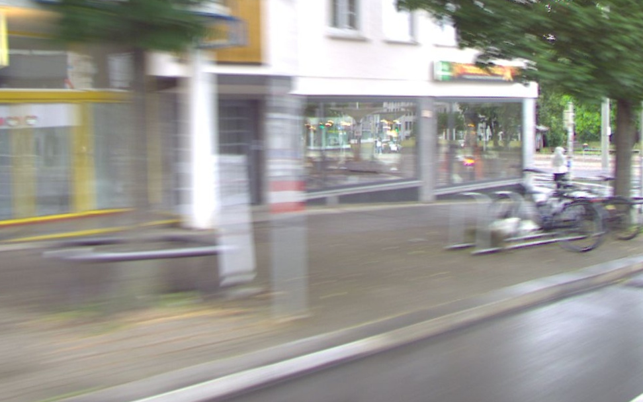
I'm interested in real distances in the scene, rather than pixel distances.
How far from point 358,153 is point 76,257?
17887 millimetres

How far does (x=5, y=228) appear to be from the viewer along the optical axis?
1013 centimetres

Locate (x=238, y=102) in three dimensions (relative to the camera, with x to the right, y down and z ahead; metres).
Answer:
(-1.77, -2.02, 13.78)

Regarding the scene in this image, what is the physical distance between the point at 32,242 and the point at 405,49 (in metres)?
11.1

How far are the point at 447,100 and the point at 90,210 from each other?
37.0ft

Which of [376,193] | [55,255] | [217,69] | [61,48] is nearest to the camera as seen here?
[61,48]

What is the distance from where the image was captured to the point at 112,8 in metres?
4.74

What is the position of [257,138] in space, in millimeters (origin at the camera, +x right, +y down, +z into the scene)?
(-1401, -1289, 14028)

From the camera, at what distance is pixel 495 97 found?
1957 cm

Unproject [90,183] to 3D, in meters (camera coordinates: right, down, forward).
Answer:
(-4.17, -0.29, 11.44)

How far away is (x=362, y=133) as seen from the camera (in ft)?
83.8

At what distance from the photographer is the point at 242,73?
38.1ft

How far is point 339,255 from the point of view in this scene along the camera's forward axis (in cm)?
856

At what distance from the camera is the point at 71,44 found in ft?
17.4

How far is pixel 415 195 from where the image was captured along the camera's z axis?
57.4 feet

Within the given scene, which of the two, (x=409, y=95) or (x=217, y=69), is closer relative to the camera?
(x=217, y=69)

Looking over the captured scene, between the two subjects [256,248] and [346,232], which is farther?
[346,232]

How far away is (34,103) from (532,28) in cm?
822

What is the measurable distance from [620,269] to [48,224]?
8.35 meters

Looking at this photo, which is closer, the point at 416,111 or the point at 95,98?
the point at 95,98

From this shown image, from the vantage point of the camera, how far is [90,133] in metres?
11.4

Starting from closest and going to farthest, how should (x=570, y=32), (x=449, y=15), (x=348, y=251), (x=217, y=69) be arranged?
(x=348, y=251) < (x=570, y=32) < (x=449, y=15) < (x=217, y=69)

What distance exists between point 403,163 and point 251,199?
508 cm
